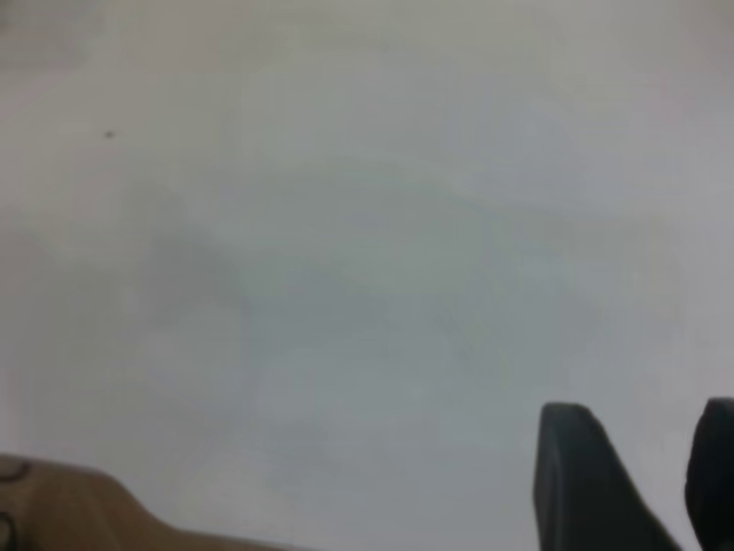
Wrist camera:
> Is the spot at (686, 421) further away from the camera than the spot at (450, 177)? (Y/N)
N
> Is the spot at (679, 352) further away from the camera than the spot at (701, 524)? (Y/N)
Y
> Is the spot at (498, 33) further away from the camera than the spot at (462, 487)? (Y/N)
Y
